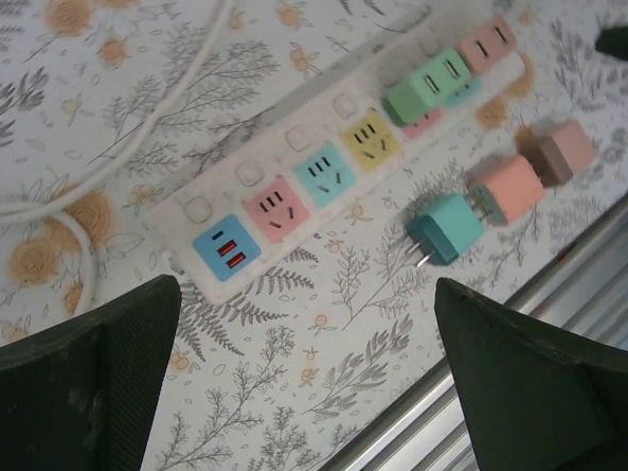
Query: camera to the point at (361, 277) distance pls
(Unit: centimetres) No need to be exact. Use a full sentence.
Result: Relative to the camera, the point at (361, 277) sits at a depth of 33 cm.
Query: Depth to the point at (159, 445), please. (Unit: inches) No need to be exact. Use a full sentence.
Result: From the lens, the point at (159, 445) is about 12 in away.
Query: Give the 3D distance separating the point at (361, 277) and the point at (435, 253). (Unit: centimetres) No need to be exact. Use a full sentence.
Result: In the real scene, the point at (361, 277) and the point at (435, 253) are separated by 6 cm, point to point.
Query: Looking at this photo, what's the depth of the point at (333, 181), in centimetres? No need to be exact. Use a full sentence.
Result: Seen from the camera, the point at (333, 181) lies at a depth of 29 cm.
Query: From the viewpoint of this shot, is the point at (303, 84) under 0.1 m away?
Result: no
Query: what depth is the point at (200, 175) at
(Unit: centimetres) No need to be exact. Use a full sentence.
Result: The range from the camera to the point at (200, 175) is 27 cm.
